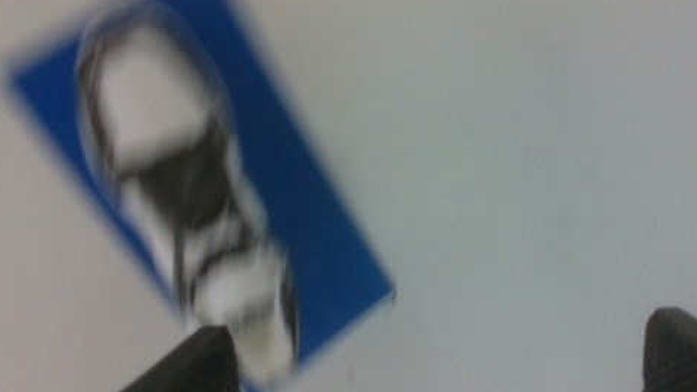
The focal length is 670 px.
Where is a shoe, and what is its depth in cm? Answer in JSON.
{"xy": [156, 124], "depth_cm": 25.9}
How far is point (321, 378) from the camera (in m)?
0.37
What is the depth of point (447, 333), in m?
0.41
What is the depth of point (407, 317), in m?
0.39
